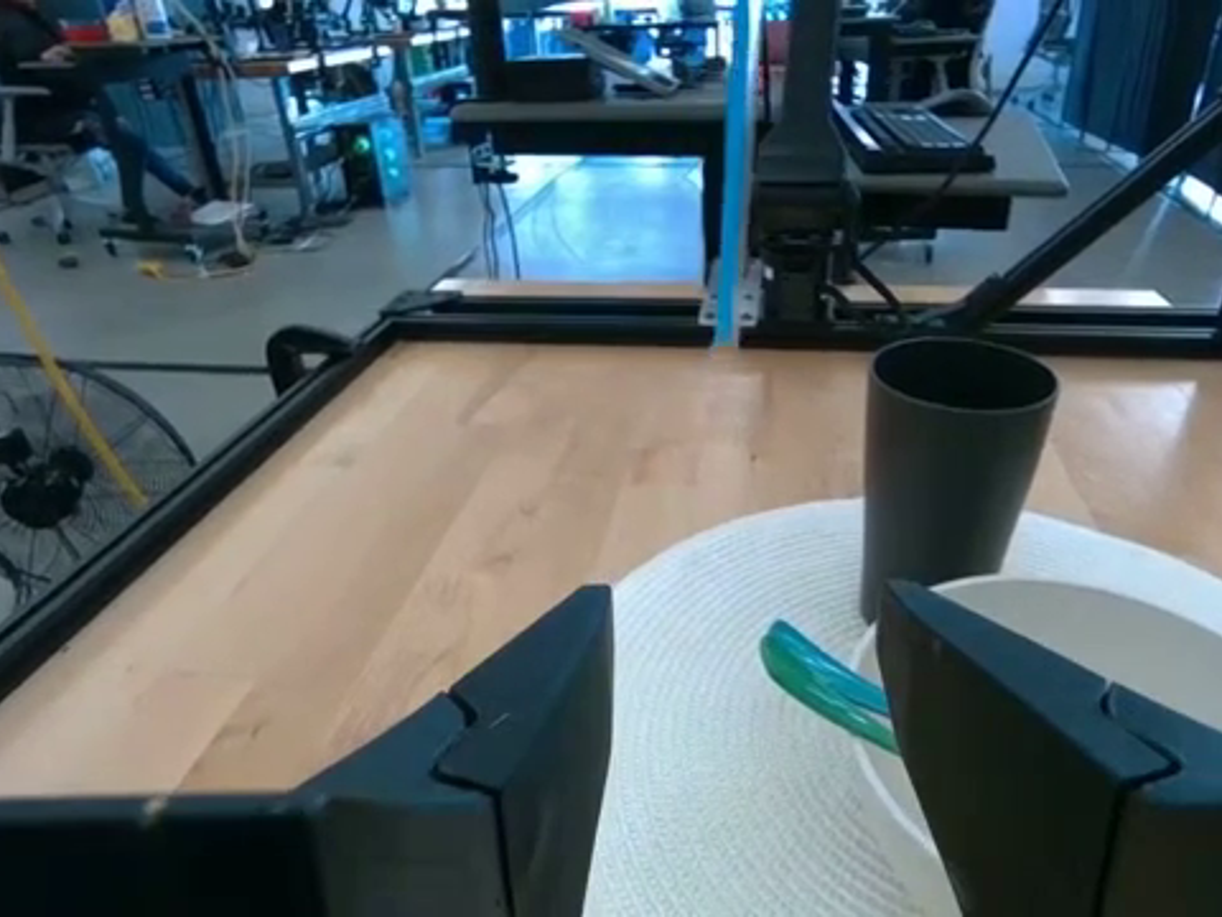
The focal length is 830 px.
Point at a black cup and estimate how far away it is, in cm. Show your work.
Pixel: (930, 538)
Endpoints: (867, 478), (1030, 483)
Size in pixels = √((1030 - 867)² + (483 - 478)²) = 163 px
True size ≈ 6.5 cm
Depth = focal length · true size / size in pixels = 830 · 6.5 / 163 = 33.1 cm
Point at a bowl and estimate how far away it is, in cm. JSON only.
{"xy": [1151, 650], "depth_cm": 30.6}
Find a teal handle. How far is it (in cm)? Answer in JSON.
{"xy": [805, 683], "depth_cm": 25.0}
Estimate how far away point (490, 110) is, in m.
1.09
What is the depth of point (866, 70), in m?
2.85
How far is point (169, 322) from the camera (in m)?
3.29
